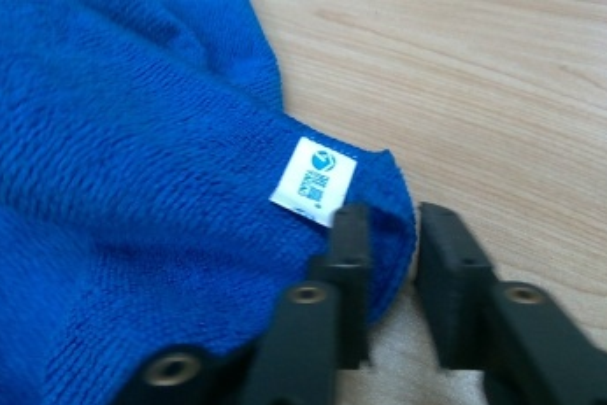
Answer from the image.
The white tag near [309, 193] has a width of two centimetres.
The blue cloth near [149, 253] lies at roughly ten centimetres from the camera.
